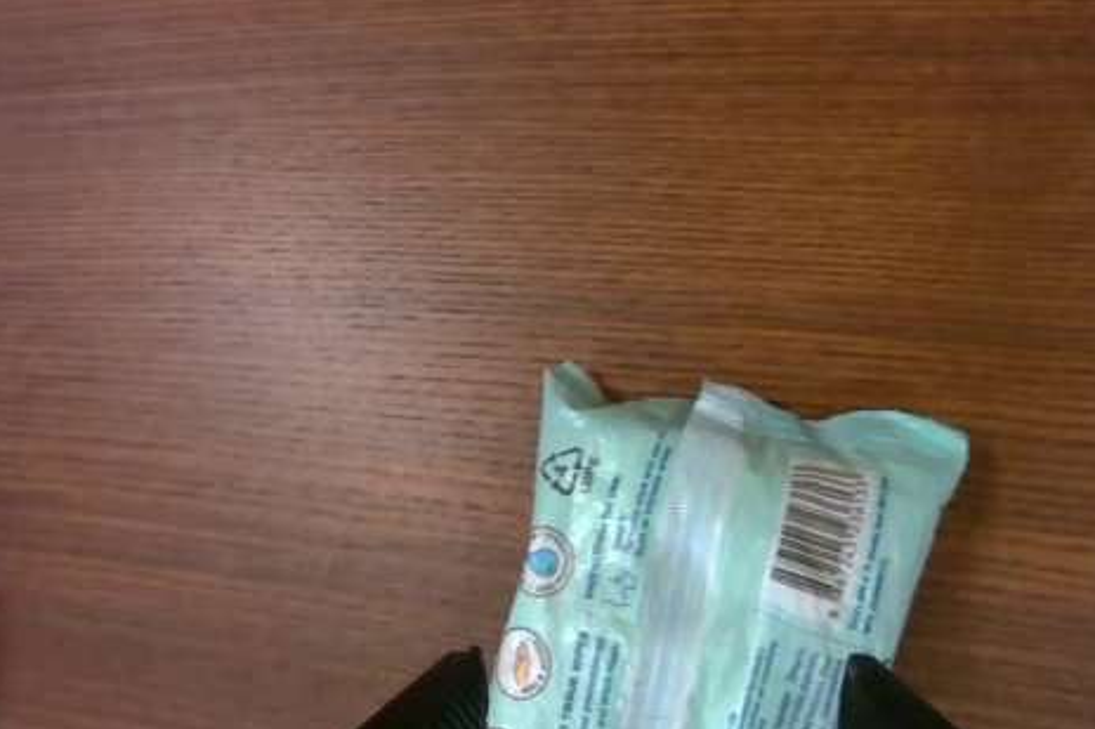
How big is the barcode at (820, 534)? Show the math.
Real size ≈ 2.3 cm
Edges: (808, 597), (834, 468)
Size in pixels = √((834 - 808)² + (597 - 468)²) = 132 px
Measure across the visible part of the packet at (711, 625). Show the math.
Real size ≈ 6.7 cm
Edges: (517, 595), (890, 654)
Size in pixels = √((890 - 517)² + (654 - 595)²) = 378 px
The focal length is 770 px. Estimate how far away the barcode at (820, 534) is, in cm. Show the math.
Distance from the camera = focal length · real size / size in pixels = 770 · 2.3 / 132 = 13.4 cm
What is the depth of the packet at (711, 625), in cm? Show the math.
Distance from the camera = focal length · real size / size in pixels = 770 · 6.7 / 378 = 13.6 cm
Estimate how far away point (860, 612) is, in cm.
13.0
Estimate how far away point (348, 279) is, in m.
0.19
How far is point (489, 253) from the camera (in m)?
0.18
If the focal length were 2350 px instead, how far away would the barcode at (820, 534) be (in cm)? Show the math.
Distance from the camera = focal length · real size / size in pixels = 2350 · 2.3 / 132 = 40.9 cm
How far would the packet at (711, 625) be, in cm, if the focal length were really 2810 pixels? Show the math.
Distance from the camera = focal length · real size / size in pixels = 2810 · 6.7 / 378 = 49.8 cm
